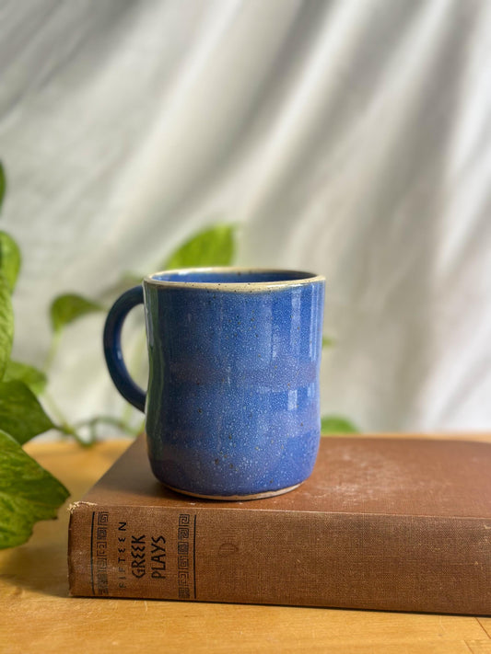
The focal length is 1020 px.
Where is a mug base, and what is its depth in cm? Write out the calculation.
Position in the image: (236, 497)
Edge pixels: (160, 482), (298, 486)
Size in pixels = √((298 − 160)² + (486 − 482)²) = 138 px
Actual size ≈ 6.1 cm
Depth = focal length × actual size ÷ size in pixels = 1020 × 6.1 ÷ 138 = 45.1 cm
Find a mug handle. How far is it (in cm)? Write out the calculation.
Position in the image: (116, 349)
Edge pixels: (120, 296), (130, 403)
Size in pixels = √((130 − 120)² + (403 − 296)²) = 107 px
Actual size ≈ 5.1 cm
Depth = focal length × actual size ÷ size in pixels = 1020 × 5.1 ÷ 107 = 48.6 cm
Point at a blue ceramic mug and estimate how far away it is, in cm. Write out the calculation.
Position in the image: (227, 378)
Edge pixels: (211, 268), (244, 498)
Size in pixels = √((244 − 211)² + (498 − 268)²) = 232 px
Actual size ≈ 10.1 cm
Depth = focal length × actual size ÷ size in pixels = 1020 × 10.1 ÷ 232 = 44.4 cm
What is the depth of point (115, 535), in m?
0.438
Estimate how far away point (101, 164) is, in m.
0.672
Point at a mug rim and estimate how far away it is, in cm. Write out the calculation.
Position in the image: (233, 284)
Edge pixels: (145, 279), (323, 279)
Size in pixels = 323 − 145 = 178 px
Actual size ≈ 7.6 cm
Depth = focal length × actual size ÷ size in pixels = 1020 × 7.6 ÷ 178 = 43.6 cm
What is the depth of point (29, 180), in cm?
67.6
